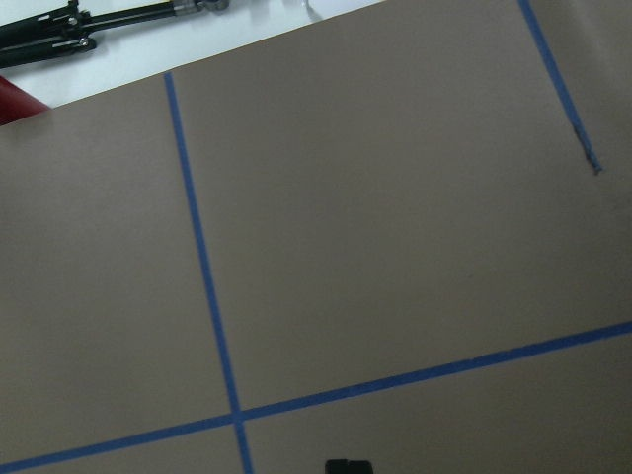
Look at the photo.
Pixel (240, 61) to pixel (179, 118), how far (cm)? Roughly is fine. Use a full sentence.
The Euclidean distance from pixel (240, 61) to pixel (179, 118) measures 10 centimetres.
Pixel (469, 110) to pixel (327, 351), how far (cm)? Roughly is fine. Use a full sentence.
The Euclidean distance from pixel (469, 110) to pixel (327, 351) measures 29 centimetres.
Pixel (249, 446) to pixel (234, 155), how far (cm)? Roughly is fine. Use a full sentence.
The Euclidean distance from pixel (249, 446) to pixel (234, 155) measures 30 centimetres.
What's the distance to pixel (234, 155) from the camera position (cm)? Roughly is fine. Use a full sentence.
The distance from the camera to pixel (234, 155) is 51 centimetres.
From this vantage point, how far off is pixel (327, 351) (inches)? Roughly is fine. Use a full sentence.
In camera coordinates, pixel (327, 351) has a depth of 18 inches.
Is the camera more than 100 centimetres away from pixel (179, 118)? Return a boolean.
False
